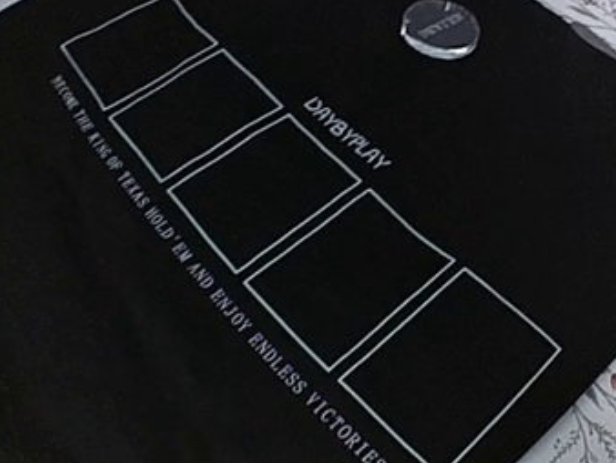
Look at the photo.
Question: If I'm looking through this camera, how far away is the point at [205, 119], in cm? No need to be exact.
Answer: 40 cm.

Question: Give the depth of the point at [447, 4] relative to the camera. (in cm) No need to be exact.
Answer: 46 cm.

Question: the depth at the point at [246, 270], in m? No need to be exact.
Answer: 0.34 m.

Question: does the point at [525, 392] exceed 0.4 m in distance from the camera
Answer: No.

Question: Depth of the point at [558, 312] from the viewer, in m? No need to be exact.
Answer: 0.32 m.

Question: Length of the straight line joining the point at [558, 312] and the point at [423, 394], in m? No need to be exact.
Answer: 0.09 m.

